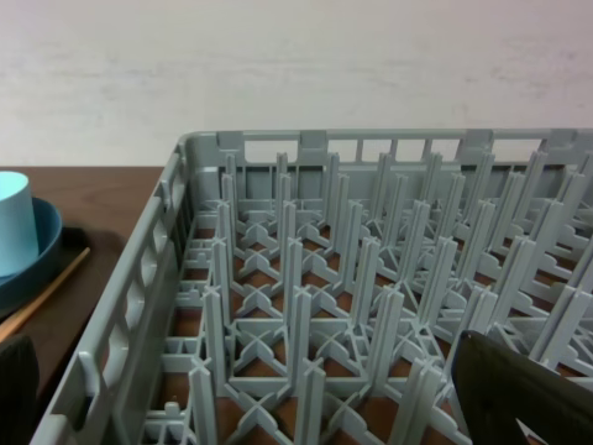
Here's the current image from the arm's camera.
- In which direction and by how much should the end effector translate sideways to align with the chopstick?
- 19.2 centimeters to the left
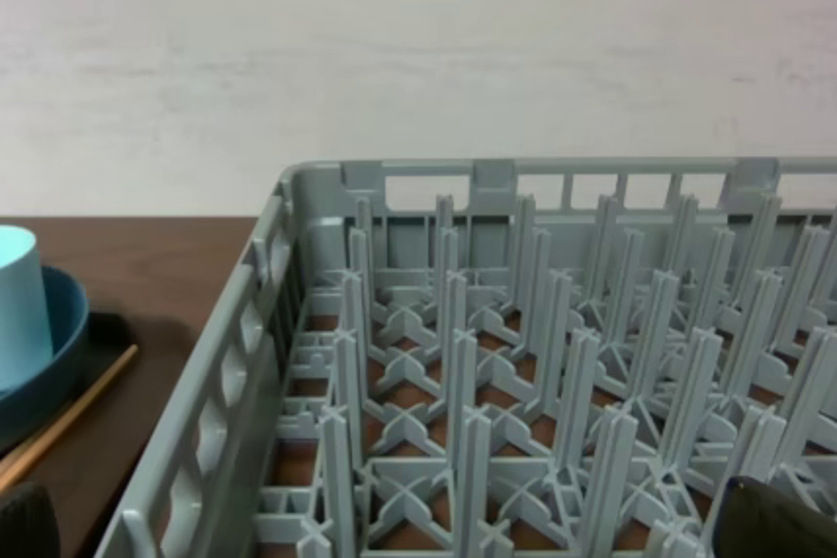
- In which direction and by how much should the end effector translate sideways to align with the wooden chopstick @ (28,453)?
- 19.3 centimeters to the left
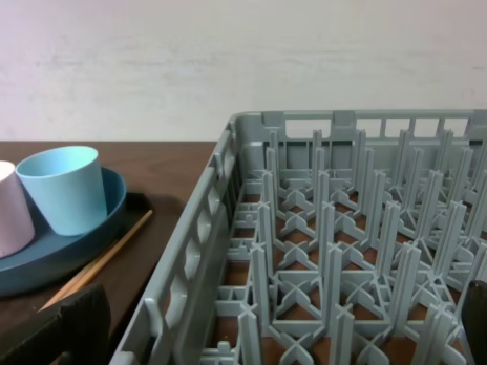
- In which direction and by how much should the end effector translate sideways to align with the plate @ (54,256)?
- 20.4 centimeters to the left
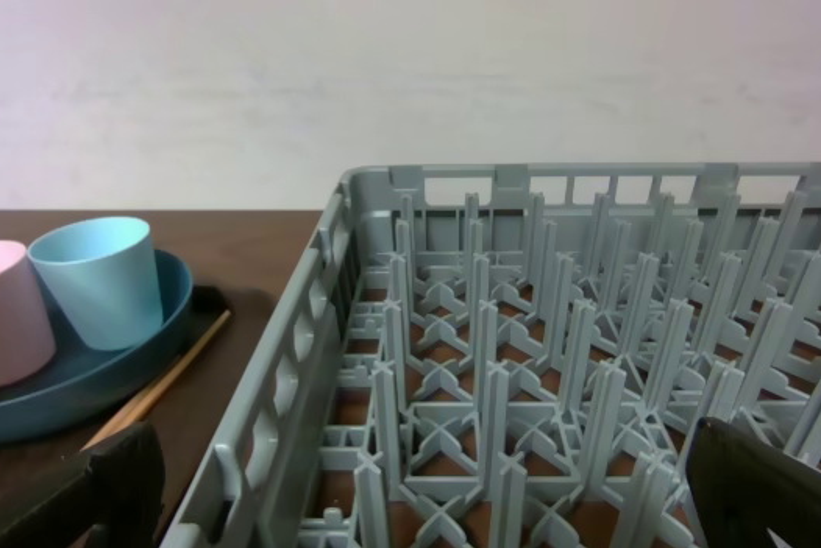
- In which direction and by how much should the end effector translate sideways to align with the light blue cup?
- 23.3 centimeters to the left
